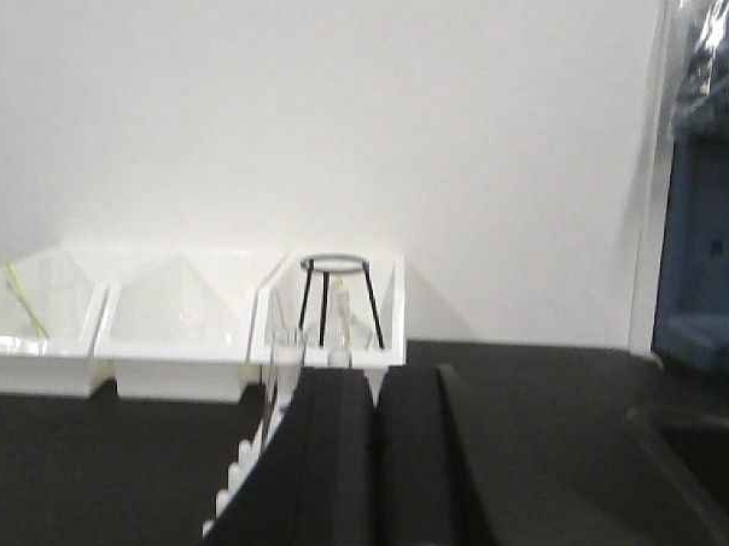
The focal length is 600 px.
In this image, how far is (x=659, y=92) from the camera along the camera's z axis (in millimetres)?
746

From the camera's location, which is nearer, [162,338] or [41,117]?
[162,338]

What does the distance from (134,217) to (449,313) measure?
45.2cm

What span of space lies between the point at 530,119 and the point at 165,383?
54.2 centimetres

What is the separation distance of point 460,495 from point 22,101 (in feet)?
2.90

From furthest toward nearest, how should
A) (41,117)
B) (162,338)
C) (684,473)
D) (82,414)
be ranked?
1. (41,117)
2. (162,338)
3. (82,414)
4. (684,473)

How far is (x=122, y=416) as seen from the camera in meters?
0.60

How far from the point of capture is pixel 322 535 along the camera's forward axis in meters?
0.07

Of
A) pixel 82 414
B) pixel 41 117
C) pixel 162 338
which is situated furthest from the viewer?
pixel 41 117

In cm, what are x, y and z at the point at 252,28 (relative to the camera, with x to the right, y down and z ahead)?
(-14.2, -31.2, 75.4)

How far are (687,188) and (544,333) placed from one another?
0.848 ft

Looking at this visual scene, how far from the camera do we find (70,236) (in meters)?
0.83

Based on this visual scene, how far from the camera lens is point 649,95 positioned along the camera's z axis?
75.2 cm

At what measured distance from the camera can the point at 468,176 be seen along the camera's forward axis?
785 millimetres

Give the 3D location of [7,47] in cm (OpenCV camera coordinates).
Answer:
(-46.2, -29.3, 77.5)

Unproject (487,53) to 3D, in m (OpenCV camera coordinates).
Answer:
(0.155, -0.279, 0.748)

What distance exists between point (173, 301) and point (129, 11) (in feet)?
1.23

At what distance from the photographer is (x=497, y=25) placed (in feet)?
2.42

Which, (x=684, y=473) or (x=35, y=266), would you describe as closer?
(x=684, y=473)

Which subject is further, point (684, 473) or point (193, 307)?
point (193, 307)

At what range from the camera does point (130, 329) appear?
2.169 feet

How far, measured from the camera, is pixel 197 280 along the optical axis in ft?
2.70

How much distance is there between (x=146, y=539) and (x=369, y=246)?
47.2 cm
